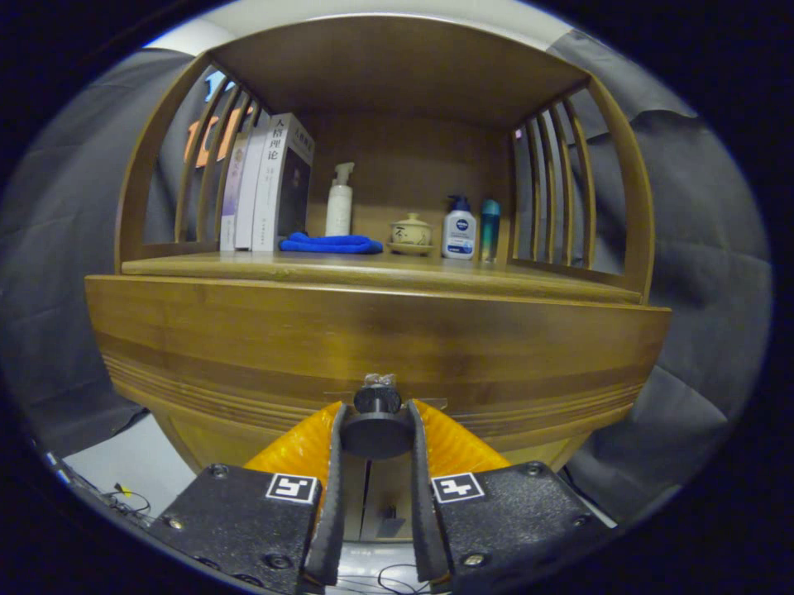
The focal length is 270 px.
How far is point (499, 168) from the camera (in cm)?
45.8
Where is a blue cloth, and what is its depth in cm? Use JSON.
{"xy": [338, 245], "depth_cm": 37.0}
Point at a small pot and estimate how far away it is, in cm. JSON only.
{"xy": [412, 232], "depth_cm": 42.5}
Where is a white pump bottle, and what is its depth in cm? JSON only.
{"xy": [338, 205], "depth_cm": 44.3}
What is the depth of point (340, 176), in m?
0.44
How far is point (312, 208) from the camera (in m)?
0.48
